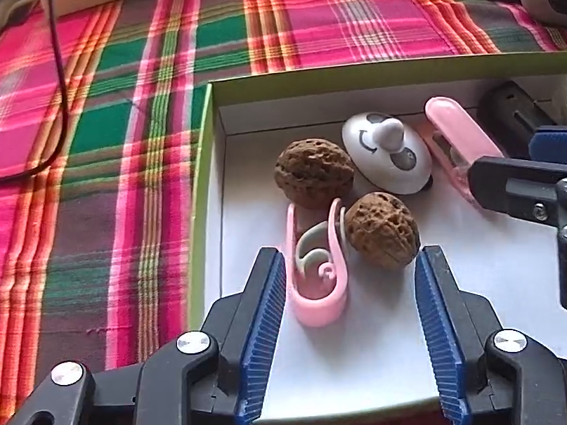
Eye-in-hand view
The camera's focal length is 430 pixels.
**Straight-line distance, the walnut seen at (315, 173) to the pink clip seen at (319, 301)?
1: 3.5 inches
2: 6.1 inches
3: 1.1 inches
4: 2.0 inches**
4: 2.0 inches

**What gripper opening do I need for the walnut seen at (315, 173)?
1: 1.1 inches
2: 2.0 inches
3: 0.7 inches**
1: 1.1 inches

**Tell me how far into the scene the pink clip seen at (319, 301) sits, measured from the camera.
1: 5.4 inches
2: 7.8 inches
3: 11.3 inches
4: 3.7 inches**
1: 5.4 inches

